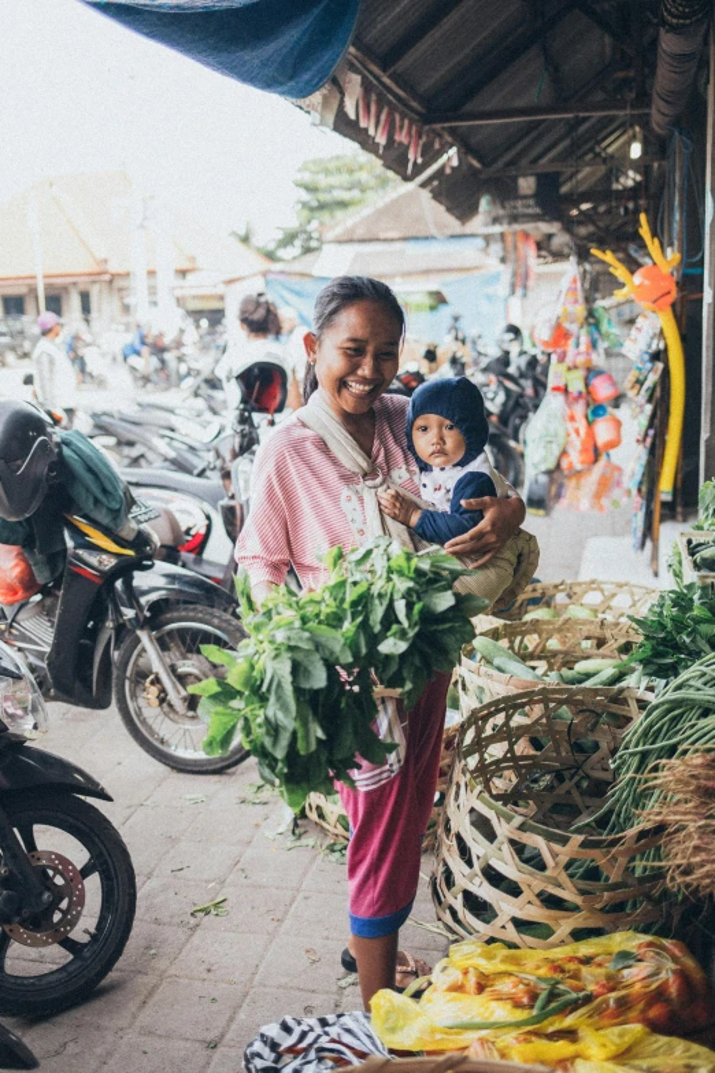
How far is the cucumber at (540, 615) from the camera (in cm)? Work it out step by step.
Opposite edges: (522, 617), (557, 613)
True span ≈ 14.8 cm
Apparent span = √((557 − 522)² + (617 − 613)²) = 35 px
Focal length ≈ 980 px
Depth = focal length × true span / apparent span = 980 × 14.8 / 35 = 414.4 cm
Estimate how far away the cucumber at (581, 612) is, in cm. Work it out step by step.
Opposite edges: (565, 611), (598, 613)
True span ≈ 13.3 cm
Apparent span = √((598 − 565)² + (613 − 611)²) = 33 px
Depth = focal length × true span / apparent span = 980 × 13.3 / 33 = 395.0 cm
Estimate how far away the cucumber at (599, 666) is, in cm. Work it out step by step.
Opposite edges: (572, 668), (621, 660)
True span ≈ 16.7 cm
Apparent span = √((621 − 572)² + (668 − 660)²) = 50 px
Depth = focal length × true span / apparent span = 980 × 16.7 / 50 = 327.3 cm
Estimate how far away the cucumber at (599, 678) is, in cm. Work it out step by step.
Opposite edges: (581, 685), (620, 677)
True span ≈ 12.7 cm
Apparent span = √((620 − 581)² + (685 − 677)²) = 40 px
Depth = focal length × true span / apparent span = 980 × 12.7 / 40 = 311.1 cm
